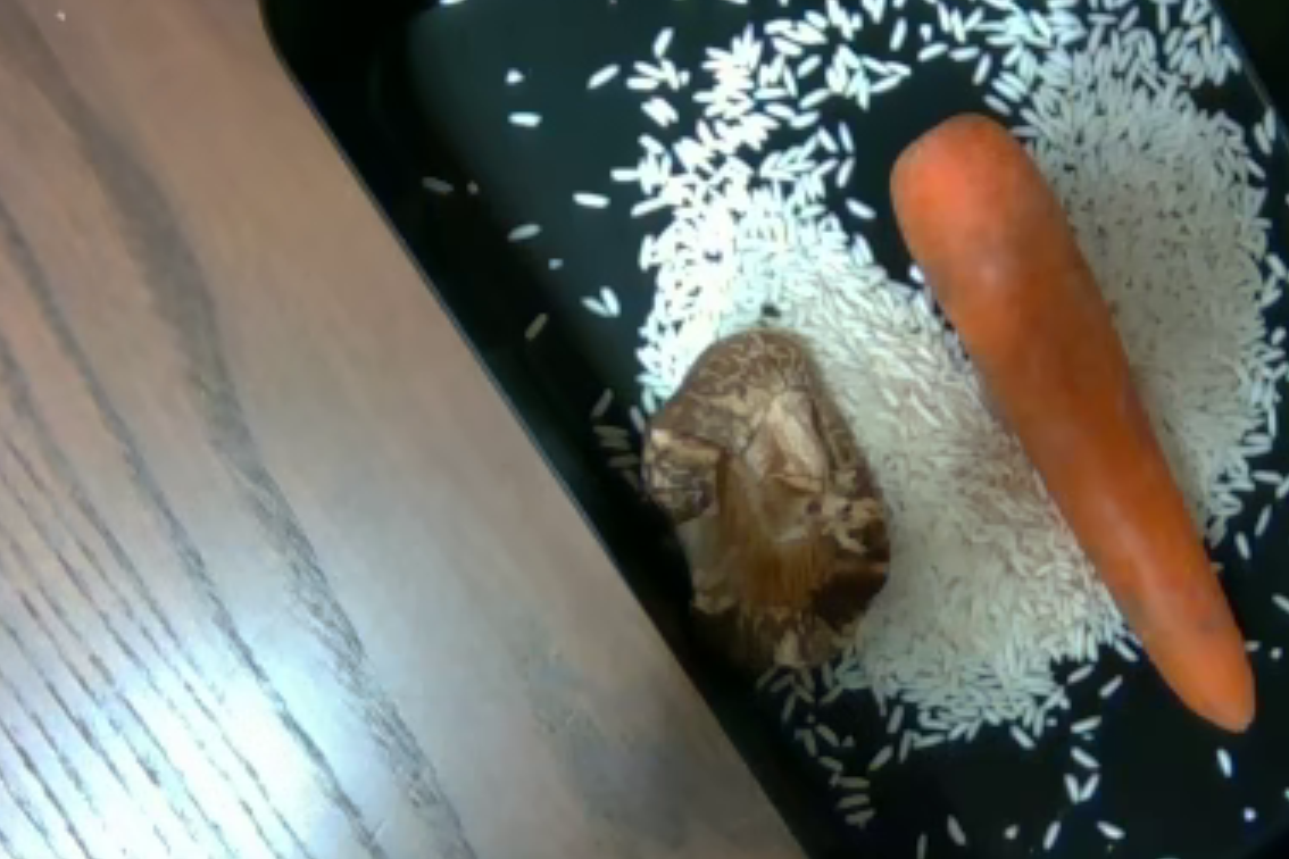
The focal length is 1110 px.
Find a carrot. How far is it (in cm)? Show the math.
Location: (987, 230)
Endpoints: (932, 129), (1250, 725)
Apparent size = sqrt((1250 - 932)^2 + (725 - 129)^2) = 676 px
True size: about 13.7 cm
Distance from the camera = focal length * true size / apparent size = 1110 * 13.7 / 676 = 22.5 cm
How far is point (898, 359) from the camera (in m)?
0.232
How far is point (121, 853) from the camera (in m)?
0.222
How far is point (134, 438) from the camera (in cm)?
21.8
